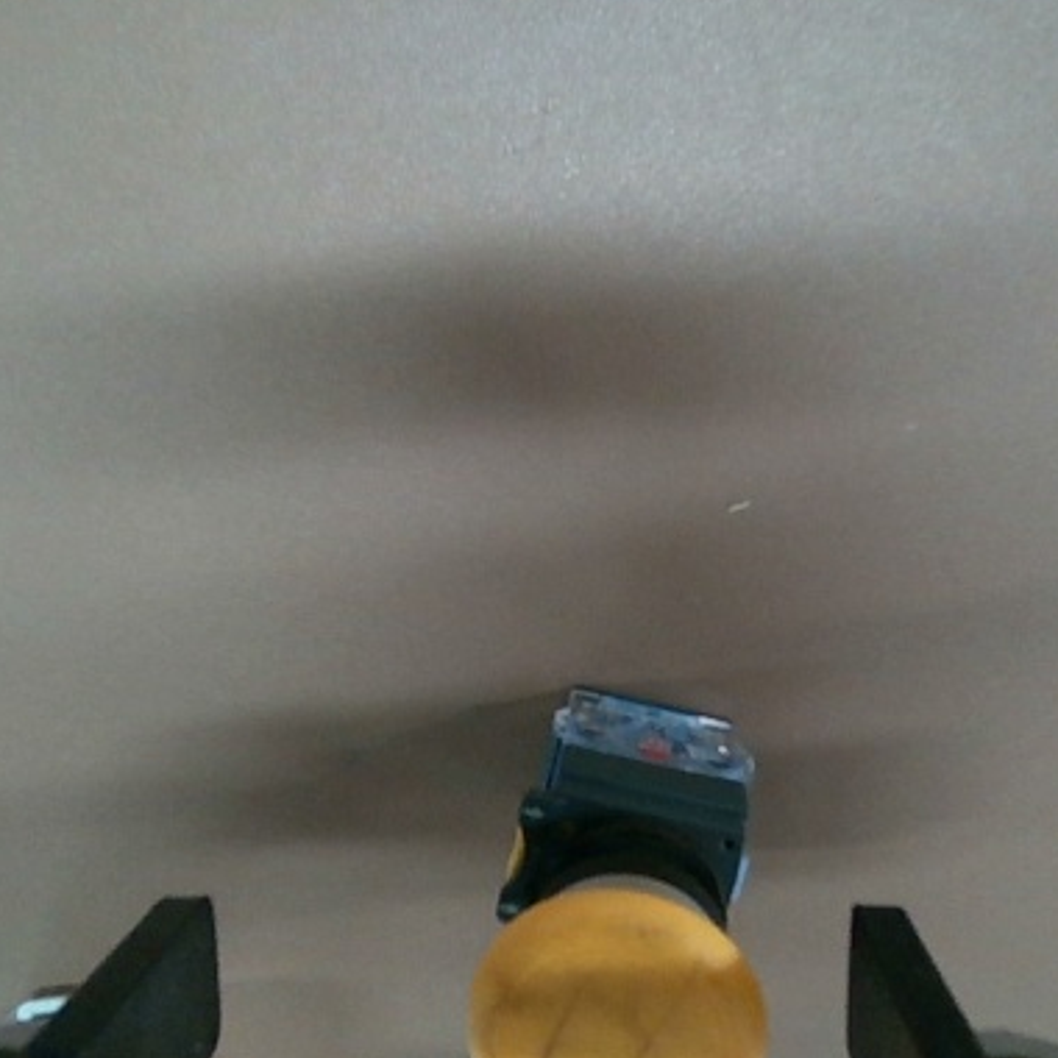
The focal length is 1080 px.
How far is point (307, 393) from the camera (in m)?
0.192
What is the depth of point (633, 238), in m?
0.185
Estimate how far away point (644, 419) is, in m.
0.193
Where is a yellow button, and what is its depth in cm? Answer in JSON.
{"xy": [616, 1009], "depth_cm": 13.4}
